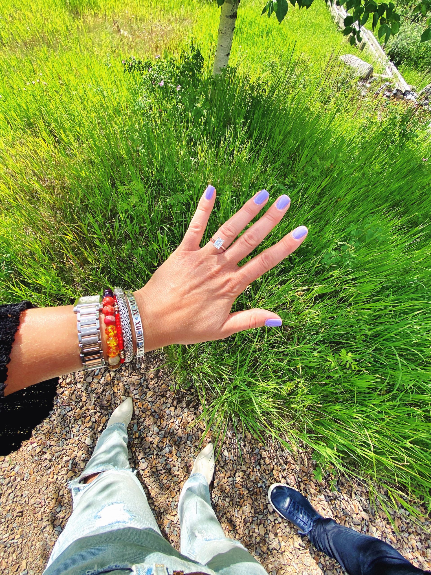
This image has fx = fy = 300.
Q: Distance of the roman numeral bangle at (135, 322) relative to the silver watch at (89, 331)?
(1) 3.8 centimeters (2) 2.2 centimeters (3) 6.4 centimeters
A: 1
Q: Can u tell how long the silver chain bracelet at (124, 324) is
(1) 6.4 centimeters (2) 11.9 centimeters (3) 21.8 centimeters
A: 1
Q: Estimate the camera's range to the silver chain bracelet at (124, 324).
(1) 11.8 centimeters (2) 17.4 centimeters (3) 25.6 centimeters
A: 3
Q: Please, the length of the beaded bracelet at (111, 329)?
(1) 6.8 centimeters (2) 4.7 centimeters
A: 1
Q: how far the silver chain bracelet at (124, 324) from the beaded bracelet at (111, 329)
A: 1.1 centimeters.
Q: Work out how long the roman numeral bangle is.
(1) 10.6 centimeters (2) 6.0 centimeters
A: 2
